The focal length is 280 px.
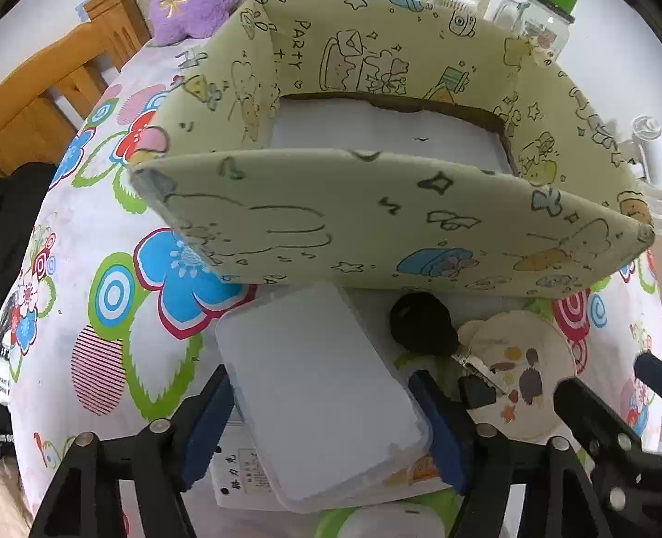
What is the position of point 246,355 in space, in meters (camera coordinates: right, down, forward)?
(-0.035, 0.035, 0.109)

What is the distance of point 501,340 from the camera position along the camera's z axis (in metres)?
0.127

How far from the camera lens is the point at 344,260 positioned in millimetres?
104

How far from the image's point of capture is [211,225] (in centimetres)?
8.1

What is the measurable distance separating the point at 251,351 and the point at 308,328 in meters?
0.026

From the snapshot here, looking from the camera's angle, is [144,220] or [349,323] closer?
[349,323]

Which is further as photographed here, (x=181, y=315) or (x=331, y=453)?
(x=181, y=315)

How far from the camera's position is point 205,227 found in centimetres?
8.2

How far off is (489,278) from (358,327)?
6.2 cm

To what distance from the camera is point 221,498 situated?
9.3 centimetres

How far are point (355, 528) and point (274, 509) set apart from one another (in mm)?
38

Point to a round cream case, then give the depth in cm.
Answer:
(521, 369), 11.5 cm

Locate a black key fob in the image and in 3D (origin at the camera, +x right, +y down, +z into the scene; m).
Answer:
[419,323], at (0.045, 0.027, 0.137)

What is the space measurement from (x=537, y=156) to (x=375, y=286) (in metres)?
0.141

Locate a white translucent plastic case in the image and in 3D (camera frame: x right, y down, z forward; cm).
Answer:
[318, 388], at (-0.5, 4.4, 9.8)

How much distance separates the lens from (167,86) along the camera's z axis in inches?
8.53

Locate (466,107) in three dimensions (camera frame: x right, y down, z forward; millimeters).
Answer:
(104, -127, 175)

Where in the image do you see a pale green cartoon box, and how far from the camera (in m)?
[391, 222], 0.075 m

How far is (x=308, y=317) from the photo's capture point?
11.6 cm

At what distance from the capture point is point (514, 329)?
0.128m

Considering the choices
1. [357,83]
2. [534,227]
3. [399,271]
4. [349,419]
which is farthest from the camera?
[357,83]

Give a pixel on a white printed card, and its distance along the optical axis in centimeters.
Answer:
(244, 478), 9.7 centimeters
